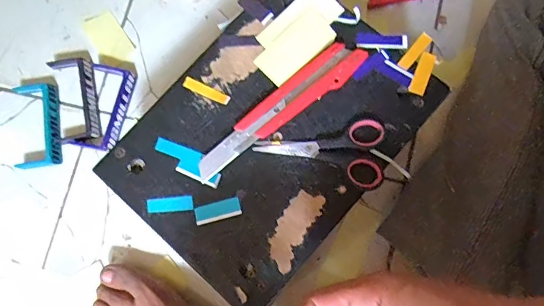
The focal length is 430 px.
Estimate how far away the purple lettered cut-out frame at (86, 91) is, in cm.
54.8
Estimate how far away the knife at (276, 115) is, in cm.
39.4
